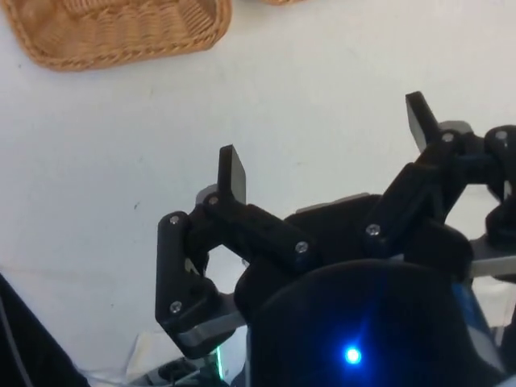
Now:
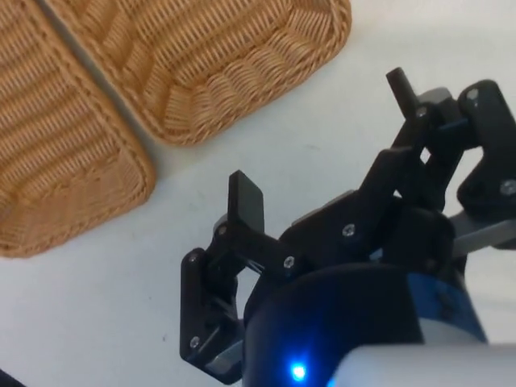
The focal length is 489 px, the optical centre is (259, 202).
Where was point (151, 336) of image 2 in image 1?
[125, 199]
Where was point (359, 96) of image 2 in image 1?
[407, 16]
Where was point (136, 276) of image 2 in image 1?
[138, 133]
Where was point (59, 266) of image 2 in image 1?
[63, 99]
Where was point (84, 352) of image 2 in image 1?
[48, 201]
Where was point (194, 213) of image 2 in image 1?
[222, 83]
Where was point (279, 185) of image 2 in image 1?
[308, 79]
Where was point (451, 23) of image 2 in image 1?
out of view
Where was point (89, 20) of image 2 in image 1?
out of view
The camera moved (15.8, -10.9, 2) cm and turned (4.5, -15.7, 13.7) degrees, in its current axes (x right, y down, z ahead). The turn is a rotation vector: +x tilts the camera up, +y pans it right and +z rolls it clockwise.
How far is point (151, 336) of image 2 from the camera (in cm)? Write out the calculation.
In image 1: (125, 199)
Lens distortion: small
With the camera's turn undone = (125, 199) rotated by (-4.5, 15.7, -13.7) degrees = (268, 252)
Disparity in x = 268 − 151 = 117 px
Pixels from centre = 268 − 259 = 9 px
Depth = (focal length × move right − pixels from centre × move ahead) ÷ disparity = (489 × 15.8 − 9 × 2) ÷ 117 = (7726.2 − 18) ÷ 117 = 7708.2 ÷ 117 = 65.9 cm
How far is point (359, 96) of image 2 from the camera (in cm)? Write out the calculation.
In image 1: (407, 16)
Lens distortion: small
With the camera's turn undone = (407, 16) rotated by (-4.5, 15.7, -13.7) degrees = (511, -9)
Disparity in x = 511 − 359 = 152 px
Pixels from centre = 511 − 259 = 252 px
Depth = (focal length × move right − pixels from centre × move ahead) ÷ disparity = (489 × 15.8 − 252 × 2) ÷ 152 = (7726.2 − 504) ÷ 152 = 7222.2 ÷ 152 = 47.5 cm
